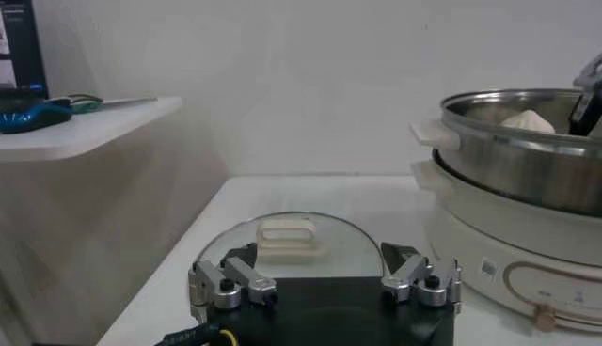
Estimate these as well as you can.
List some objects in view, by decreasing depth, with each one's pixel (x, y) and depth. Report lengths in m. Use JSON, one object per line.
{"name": "glass pot lid", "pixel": [292, 243], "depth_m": 0.447}
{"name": "blue computer mouse", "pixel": [47, 113], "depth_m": 0.430}
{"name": "white electric cooker", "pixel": [543, 264], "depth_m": 0.316}
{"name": "stainless steel steamer pot", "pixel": [562, 171], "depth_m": 0.276}

